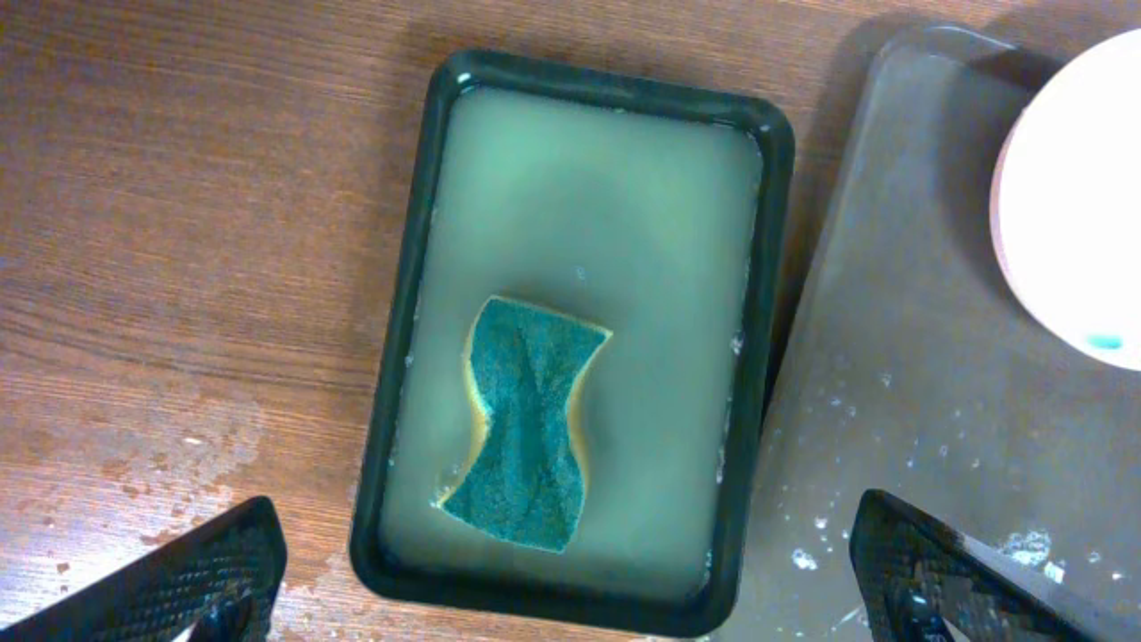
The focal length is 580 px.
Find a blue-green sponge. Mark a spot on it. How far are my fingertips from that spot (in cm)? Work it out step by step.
Where the fingertips would meet: at (566, 526), depth: about 9.5 cm
Blue-green sponge: at (526, 425), depth: about 28.7 cm
Ahead = object depth - fingertip depth = 28.7 - 9.5 = 19.2 cm
Right of the fingertips: about -2.1 cm
Down from the fingertips: about 1.7 cm
Straight-line distance = sqrt(ahead^2 + right^2 + down^2) = sqrt(19.2^2 + (-2.1)^2 + 1.7^2) = 19.4 cm
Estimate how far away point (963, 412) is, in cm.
33.1
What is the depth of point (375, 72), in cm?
32.8
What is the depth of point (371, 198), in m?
0.32
